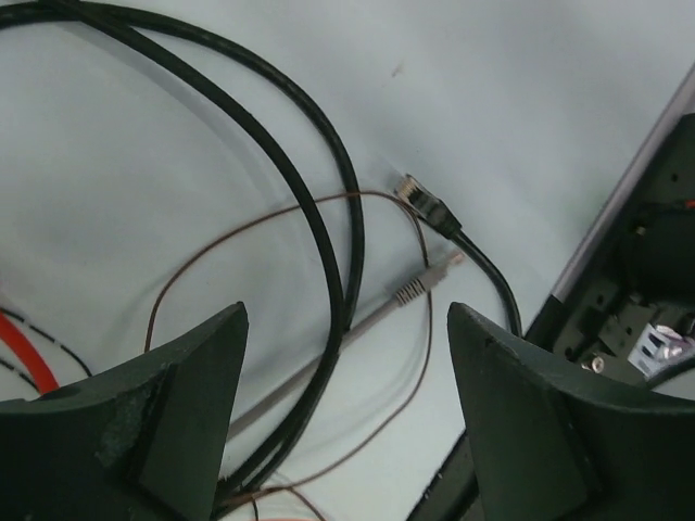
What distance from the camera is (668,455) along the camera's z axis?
0.051 m

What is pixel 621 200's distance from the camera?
0.905ft

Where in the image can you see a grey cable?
(412,287)

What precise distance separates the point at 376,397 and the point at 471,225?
0.108m

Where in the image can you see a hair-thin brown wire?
(270, 217)

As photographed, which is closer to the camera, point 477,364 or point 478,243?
point 477,364

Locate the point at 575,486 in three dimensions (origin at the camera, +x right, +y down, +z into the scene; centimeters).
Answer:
(3.6, 3.6, 6.8)

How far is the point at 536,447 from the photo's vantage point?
0.079 meters

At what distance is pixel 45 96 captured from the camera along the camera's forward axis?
0.154m

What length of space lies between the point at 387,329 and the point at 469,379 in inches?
3.96

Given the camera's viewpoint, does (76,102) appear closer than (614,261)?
Yes

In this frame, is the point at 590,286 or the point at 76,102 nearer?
the point at 76,102

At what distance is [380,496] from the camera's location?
0.237 meters

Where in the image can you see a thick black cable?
[311, 208]

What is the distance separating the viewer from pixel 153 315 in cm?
17.8

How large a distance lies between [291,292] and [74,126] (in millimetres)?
109

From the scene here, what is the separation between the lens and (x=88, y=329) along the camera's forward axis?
169 mm

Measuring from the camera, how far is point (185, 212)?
6.99 inches

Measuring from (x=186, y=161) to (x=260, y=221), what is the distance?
1.55 inches

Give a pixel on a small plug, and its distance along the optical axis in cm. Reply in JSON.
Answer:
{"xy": [424, 200], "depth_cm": 20.8}

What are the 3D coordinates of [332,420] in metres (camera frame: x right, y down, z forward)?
(-0.009, 0.081, 0.218)
